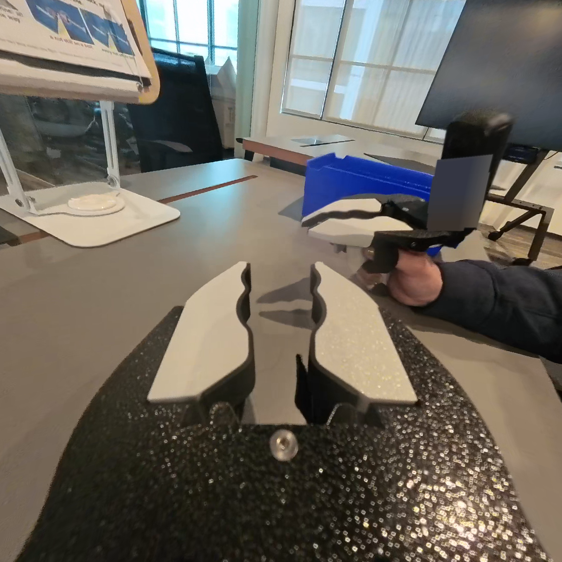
**Question:** Which sits in front relative to the camera, point (29, 249) or the blue bin located at (365, 179)?
**Answer:** point (29, 249)

**Question:** What distance is the grey table located at (197, 243) from the camera at (inches)? Number only.
**Answer:** 13.7

**Question:** Say the depth of point (282, 44). (in inches) Number only.
**Answer:** 134.4

**Question:** Straight-line distance, the white stand located at (91, 219) to the grey table located at (197, 243) (inches)? Number only.
**Answer:** 6.3

**Question:** Work out which of the white stand located at (91, 219) and point (321, 69) is closer to the camera.
**Answer:** white stand located at (91, 219)

**Question:** depth of point (277, 258)
(in inches) Number only.
**Answer:** 13.6

**Question:** Q: distance between the blue bin located at (365, 179) and point (34, 238) (inches)? Number only.
**Answer:** 18.9

